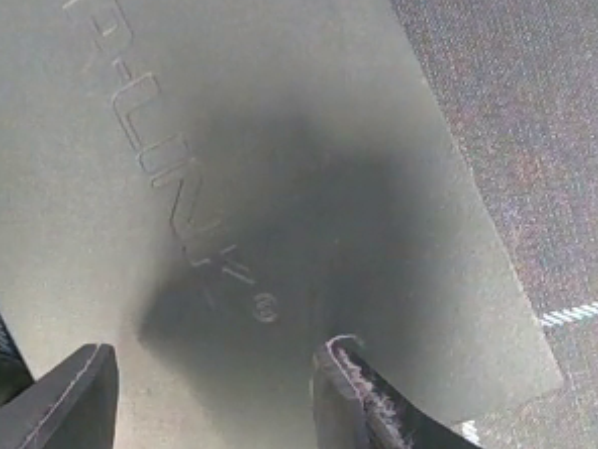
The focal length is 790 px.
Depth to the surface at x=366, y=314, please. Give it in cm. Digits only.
15.1
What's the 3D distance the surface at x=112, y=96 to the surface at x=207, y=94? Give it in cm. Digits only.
1.9
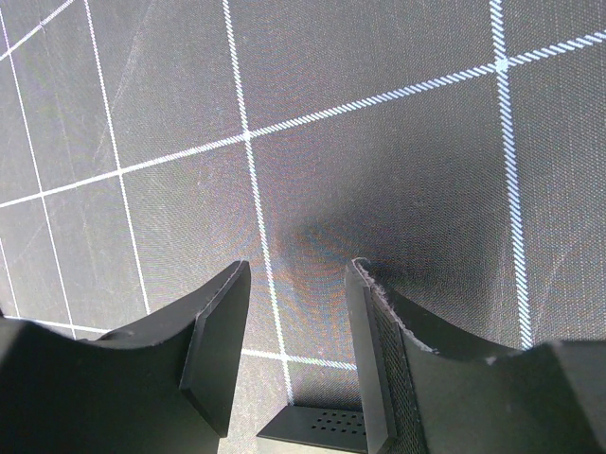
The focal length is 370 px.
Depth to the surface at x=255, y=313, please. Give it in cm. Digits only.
18.7
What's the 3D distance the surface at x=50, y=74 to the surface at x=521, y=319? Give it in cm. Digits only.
30.6
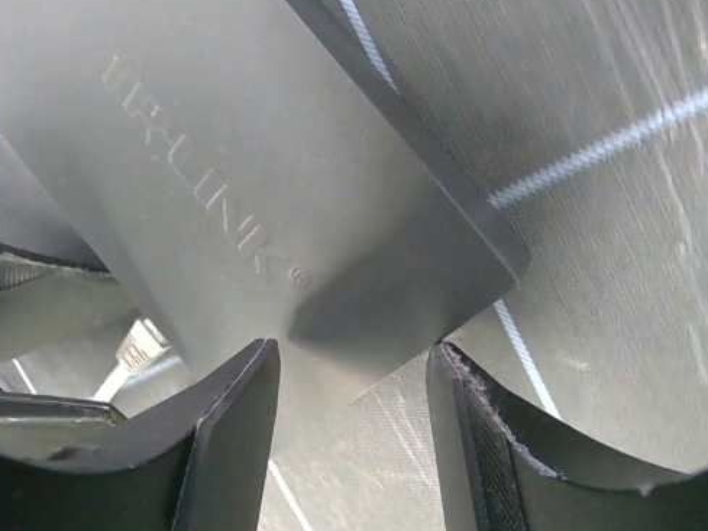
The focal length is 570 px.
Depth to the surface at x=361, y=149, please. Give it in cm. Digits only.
13.5
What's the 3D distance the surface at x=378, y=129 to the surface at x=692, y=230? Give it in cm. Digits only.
7.9
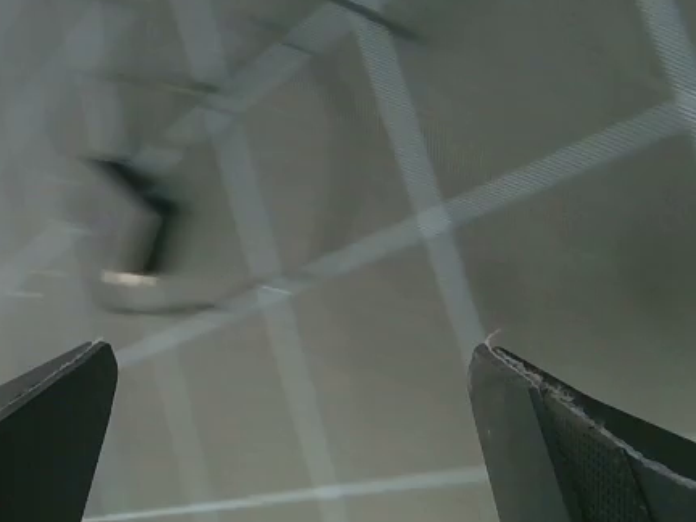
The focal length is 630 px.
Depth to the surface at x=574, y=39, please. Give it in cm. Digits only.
23.2
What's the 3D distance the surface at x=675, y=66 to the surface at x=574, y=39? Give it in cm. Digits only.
3.5
